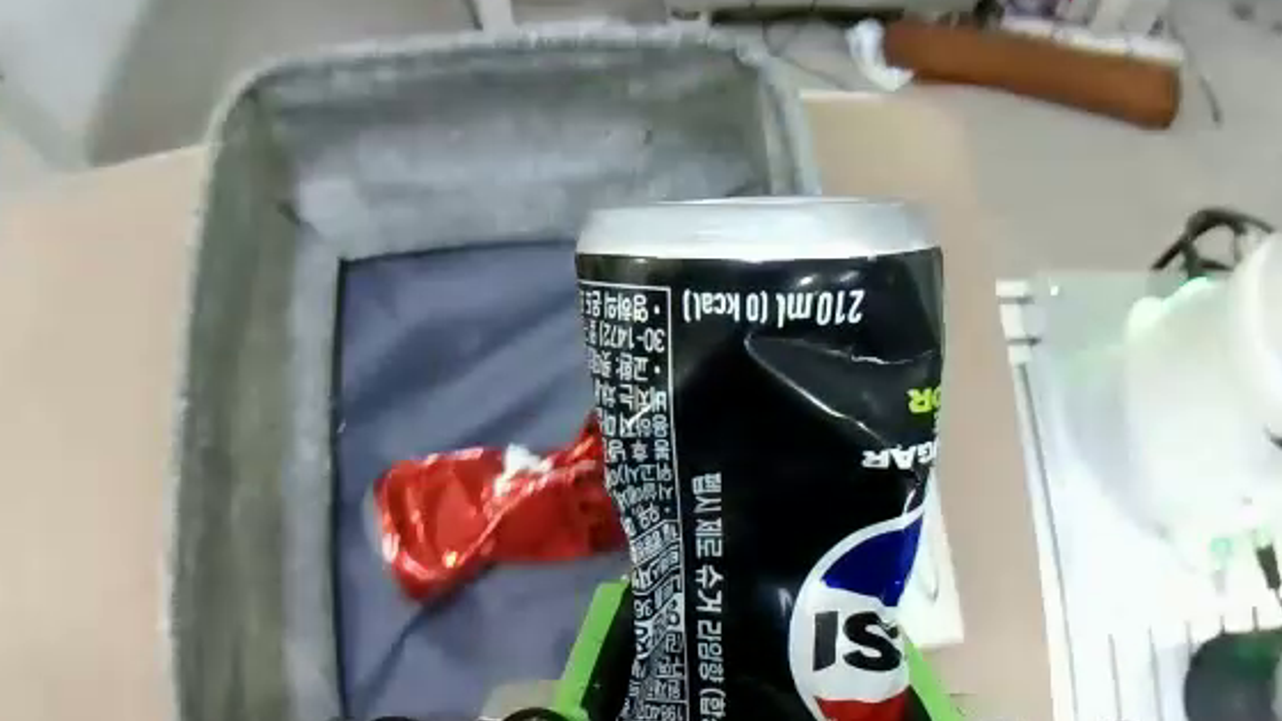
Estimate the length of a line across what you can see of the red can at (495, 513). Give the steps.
Actual size: about 4.5 cm
Endpoints: (480, 449), (508, 564)
Apparent size = sqrt((508 - 480)^2 + (564 - 449)^2) = 118 px
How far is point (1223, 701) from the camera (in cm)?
40.2
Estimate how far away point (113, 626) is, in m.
0.315
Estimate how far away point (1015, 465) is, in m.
0.342
